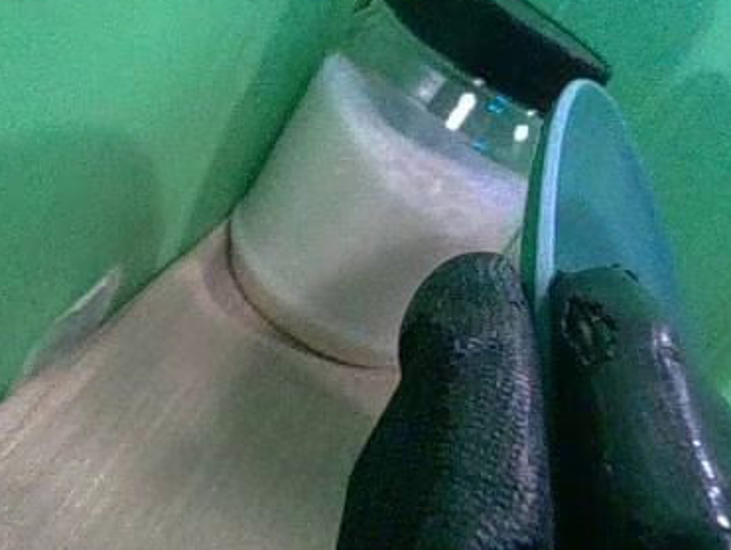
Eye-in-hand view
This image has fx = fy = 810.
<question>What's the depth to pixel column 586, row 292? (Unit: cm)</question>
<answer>8.3cm</answer>
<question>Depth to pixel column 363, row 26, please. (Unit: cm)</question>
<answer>33.5cm</answer>
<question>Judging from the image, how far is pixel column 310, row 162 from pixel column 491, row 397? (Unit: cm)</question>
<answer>27.5cm</answer>
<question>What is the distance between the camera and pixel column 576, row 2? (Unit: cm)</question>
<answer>38.2cm</answer>
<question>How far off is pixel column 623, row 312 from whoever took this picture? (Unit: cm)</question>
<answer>7.7cm</answer>
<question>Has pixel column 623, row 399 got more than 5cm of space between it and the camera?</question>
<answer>Yes</answer>
